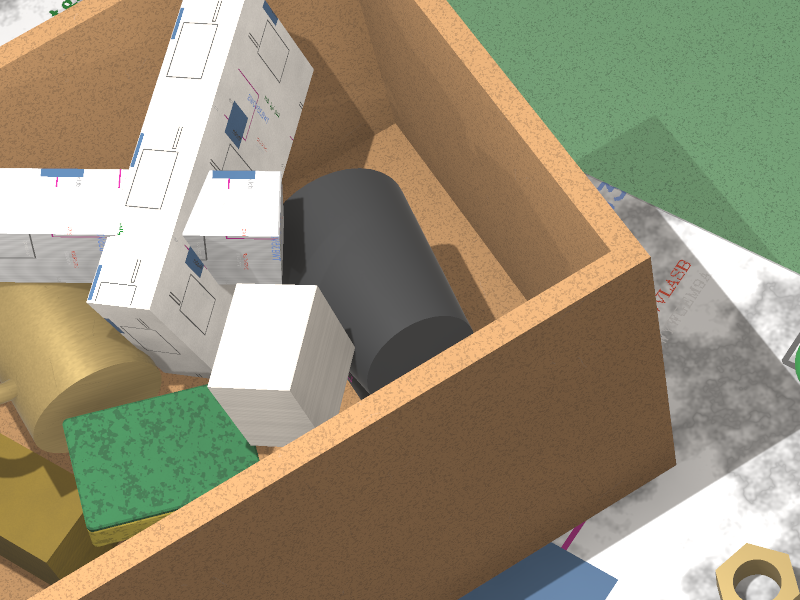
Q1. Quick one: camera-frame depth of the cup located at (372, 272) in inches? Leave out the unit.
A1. 40

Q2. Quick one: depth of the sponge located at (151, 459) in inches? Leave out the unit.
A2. 40

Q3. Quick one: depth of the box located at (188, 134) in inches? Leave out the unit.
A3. 40

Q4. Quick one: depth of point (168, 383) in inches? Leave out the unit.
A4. 47

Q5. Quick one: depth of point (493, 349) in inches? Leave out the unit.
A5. 36

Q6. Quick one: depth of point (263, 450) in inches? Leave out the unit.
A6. 46

